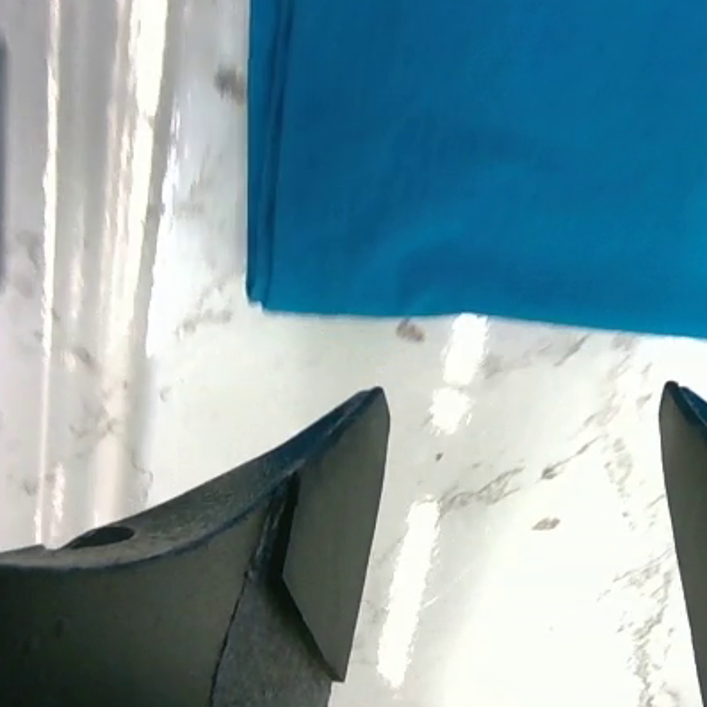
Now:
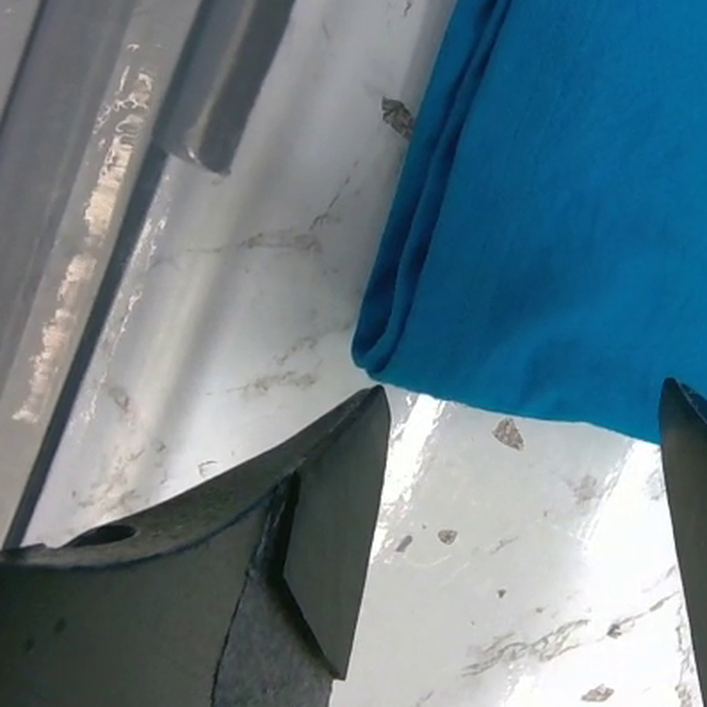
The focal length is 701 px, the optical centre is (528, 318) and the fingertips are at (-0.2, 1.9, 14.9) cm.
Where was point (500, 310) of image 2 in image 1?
[358, 237]
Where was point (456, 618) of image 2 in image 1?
[404, 481]
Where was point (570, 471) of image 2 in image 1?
[472, 352]
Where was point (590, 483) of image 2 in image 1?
[493, 360]
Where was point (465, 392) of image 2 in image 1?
[349, 306]
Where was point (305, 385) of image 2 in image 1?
[224, 321]
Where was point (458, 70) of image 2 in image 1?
[269, 40]
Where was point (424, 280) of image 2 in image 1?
[279, 225]
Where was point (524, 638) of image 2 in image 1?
[468, 488]
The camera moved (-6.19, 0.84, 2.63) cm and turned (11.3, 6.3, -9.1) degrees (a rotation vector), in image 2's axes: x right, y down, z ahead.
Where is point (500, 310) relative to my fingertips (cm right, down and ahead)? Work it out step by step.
Match in image 1: (358, 237)
Lens distortion: small
Corrected for the turn = (358, 237) rotated by (-11.3, -6.3, 9.1) degrees = (280, 342)
Shift in x = 280 - 500 = -220 px
Pixels from centre = 280 - 528 = -248 px
Depth = (focal length * move right - pixels from centre * move ahead) / shift = (701 * (-6.19) - (-248) * 2.63) / (-220) = (-4339.19 - (-652.24)) / (-220) = -3686.95 / (-220) = 16.8 cm
Right of the camera = (x - centre x) * depth / focal length = (500 - 528) * 16.8 / 701 = -0.7 cm
Down from the camera = (y - centre y) * depth / focal length = (310 - 318) * 16.8 / 701 = -0.2 cm
From the fingertips = (right, down, depth) - fingertips = (-0.7, -0.2, 16.8) - (-0.2, 1.9, 14.9) = (-0.5, -2.1, 1.9) cm
If I closed now, would that point be between the fingertips? no
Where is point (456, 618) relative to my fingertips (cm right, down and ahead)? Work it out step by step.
Match in image 1: (404, 481)
Lens distortion: small
Corrected for the turn = (404, 481) rotated by (-11.3, -6.3, 9.1) degrees = (273, 612)
Shift in x = 273 - 456 = -183 px
Pixels from centre = 273 - 528 = -255 px
Depth = (focal length * move right - pixels from centre * move ahead) / shift = (701 * (-6.19) - (-255) * 2.63) / (-183) = (-4339.19 - (-670.65)) / (-183) = -3668.54 / (-183) = 20.0 cm
Right of the camera = (x - centre x) * depth / focal length = (456 - 528) * 20.0 / 701 = -2.1 cm
Down from the camera = (y - centre y) * depth / focal length = (618 - 318) * 20.0 / 701 = 8.6 cm
From the fingertips = (right, down, depth) - fingertips = (-2.1, 8.6, 20.0) - (-0.2, 1.9, 14.9) = (-1.9, 6.7, 5.1) cm
If I closed now, would that point be between the fingertips? no
